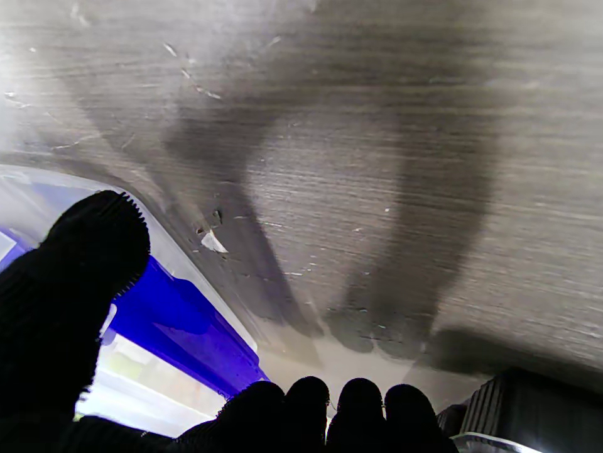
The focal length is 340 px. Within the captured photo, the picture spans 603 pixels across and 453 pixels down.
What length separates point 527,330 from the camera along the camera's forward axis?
108mm

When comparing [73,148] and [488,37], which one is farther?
[73,148]

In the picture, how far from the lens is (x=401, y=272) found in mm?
108

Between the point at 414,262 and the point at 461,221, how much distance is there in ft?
0.077

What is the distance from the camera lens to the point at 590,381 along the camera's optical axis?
0.120 m

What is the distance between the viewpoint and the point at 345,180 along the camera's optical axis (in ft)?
0.278

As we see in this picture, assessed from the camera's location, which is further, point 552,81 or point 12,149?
point 12,149

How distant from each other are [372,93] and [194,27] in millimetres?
36

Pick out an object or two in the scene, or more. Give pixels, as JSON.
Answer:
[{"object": "blue latch", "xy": [180, 321]}]

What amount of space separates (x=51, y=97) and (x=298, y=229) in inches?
3.43

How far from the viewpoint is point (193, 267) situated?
6.37 inches

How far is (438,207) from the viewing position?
81 mm

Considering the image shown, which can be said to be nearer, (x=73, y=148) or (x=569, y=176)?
(x=569, y=176)

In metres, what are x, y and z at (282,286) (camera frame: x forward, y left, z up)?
(0.154, 0.009, -0.027)

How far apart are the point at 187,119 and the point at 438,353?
0.134 meters

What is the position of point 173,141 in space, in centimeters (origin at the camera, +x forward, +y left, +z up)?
(9.7, 3.7, 2.4)

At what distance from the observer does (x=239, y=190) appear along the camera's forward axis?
0.342 feet

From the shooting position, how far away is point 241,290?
0.179m
